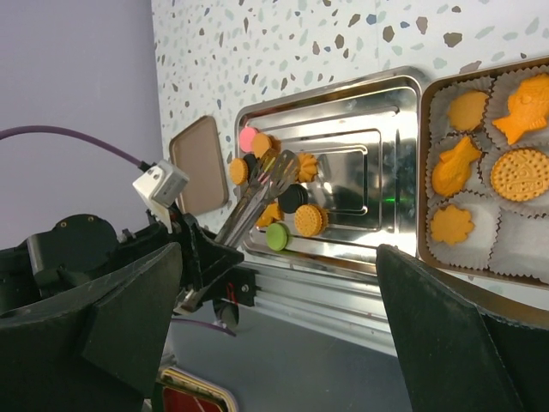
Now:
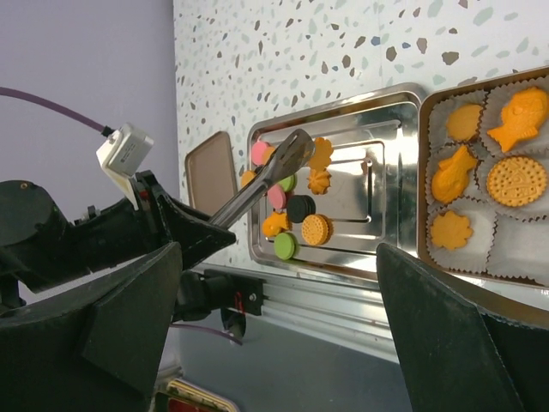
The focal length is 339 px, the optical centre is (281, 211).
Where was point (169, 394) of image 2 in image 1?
[163, 383]
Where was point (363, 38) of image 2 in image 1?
[357, 15]
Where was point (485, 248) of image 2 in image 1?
[487, 244]
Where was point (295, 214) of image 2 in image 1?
[287, 204]
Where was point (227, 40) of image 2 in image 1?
[210, 16]
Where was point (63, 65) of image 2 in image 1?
[29, 44]
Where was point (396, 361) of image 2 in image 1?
[394, 355]
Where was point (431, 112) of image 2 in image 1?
[432, 100]
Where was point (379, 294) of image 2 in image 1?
[377, 289]
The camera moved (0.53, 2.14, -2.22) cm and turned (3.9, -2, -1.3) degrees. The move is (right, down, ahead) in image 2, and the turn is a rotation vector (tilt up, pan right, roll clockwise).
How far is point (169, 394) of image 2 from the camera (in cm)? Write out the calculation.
Same point in image 1: (163, 383)
Lens distortion: small
With the camera's turn undone = (163, 383) rotated by (-3.9, 2, 1.3) degrees = (168, 408)
Disparity in y = 408 - 394 = 14 px
Pixels from centre = 408 - 211 = 197 px
Depth = (focal length · move down - pixels from centre · move ahead) / disparity = (339 · 2.14 - 197 · (-2.22)) / 14 = (725.46 - (-437.34)) / 14 = 1162.8 / 14 = 83.1 cm
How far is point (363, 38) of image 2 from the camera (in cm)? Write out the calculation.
Same point in image 1: (357, 15)
Lens distortion: small
With the camera's turn undone = (357, 15) rotated by (-3.9, 2, 1.3) degrees = (371, 45)
Disparity in x = 371 - 363 = 8 px, too small to triangulate
Depth ≈ 45.9 cm
